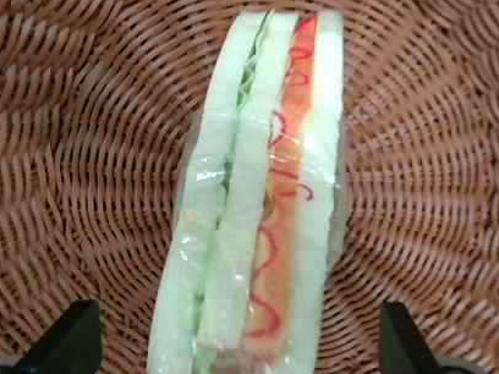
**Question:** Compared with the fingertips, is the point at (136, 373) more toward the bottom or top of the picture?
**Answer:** bottom

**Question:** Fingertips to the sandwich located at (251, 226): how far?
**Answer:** approximately 3.7 centimetres

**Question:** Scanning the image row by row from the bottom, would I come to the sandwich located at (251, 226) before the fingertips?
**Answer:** no

